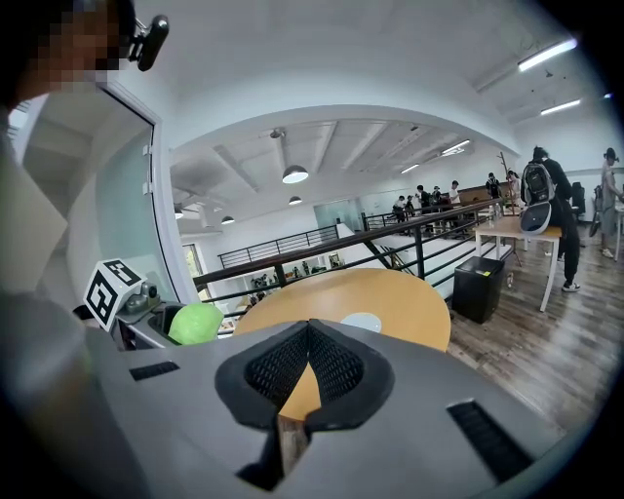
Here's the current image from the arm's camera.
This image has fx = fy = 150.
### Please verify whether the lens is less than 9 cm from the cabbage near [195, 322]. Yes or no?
No.

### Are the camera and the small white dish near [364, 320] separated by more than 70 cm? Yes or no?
No.

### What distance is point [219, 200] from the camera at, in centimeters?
Around 518.5 cm.

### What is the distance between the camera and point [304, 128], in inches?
Point [304, 128] sits about 135.2 in away.

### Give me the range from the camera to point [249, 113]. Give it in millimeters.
I'd say 965 mm.

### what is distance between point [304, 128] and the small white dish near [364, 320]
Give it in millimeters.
My estimate is 4596 mm.

